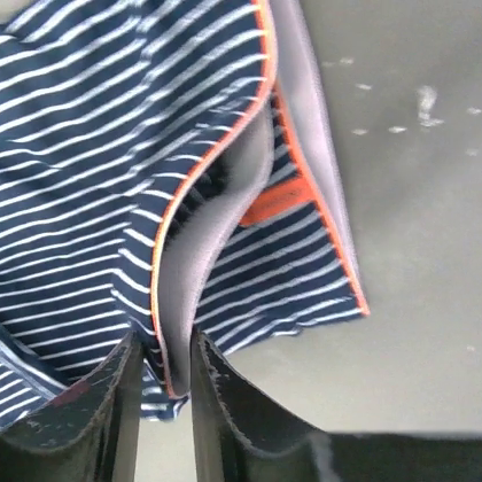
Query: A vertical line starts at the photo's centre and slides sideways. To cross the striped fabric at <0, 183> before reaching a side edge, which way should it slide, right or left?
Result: Left
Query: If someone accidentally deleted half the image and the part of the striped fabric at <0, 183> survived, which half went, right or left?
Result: Right
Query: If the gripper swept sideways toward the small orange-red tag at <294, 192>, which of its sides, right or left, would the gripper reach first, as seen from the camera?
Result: Left
